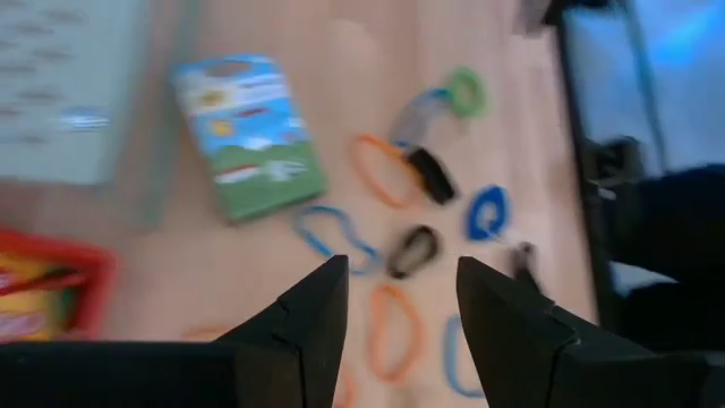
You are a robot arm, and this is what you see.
The straight-line distance between the gripper tips and the black clip at column 421, row 236 is 8.1 inches.
The straight-line distance between the gripper tips and the red basket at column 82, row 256 is 6.8 inches.
